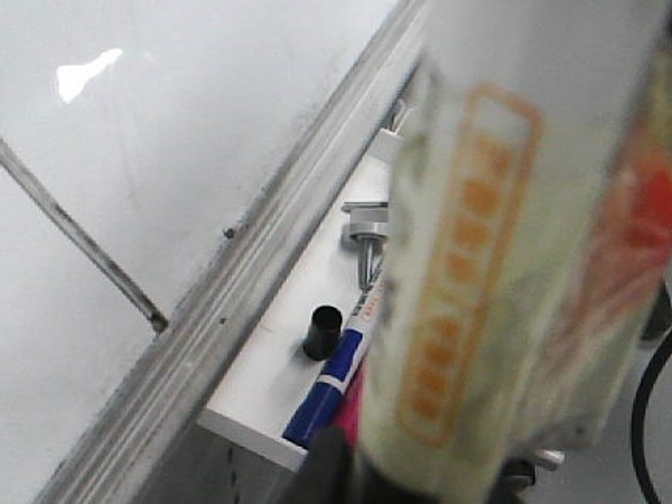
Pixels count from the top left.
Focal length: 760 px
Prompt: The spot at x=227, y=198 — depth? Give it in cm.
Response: From the viewpoint of this photo, the spot at x=227, y=198 is 21.9 cm away.

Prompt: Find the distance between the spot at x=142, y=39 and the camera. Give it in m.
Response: The camera sees the spot at x=142, y=39 at a depth of 0.205 m.

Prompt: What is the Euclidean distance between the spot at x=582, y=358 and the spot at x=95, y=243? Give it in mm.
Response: The distance separating the spot at x=582, y=358 and the spot at x=95, y=243 is roughly 135 mm.

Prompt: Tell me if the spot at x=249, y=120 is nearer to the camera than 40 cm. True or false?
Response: True.

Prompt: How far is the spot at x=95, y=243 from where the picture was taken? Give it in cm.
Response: The spot at x=95, y=243 is at a depth of 18.8 cm.

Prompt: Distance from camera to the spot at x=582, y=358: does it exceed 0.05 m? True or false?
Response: True.

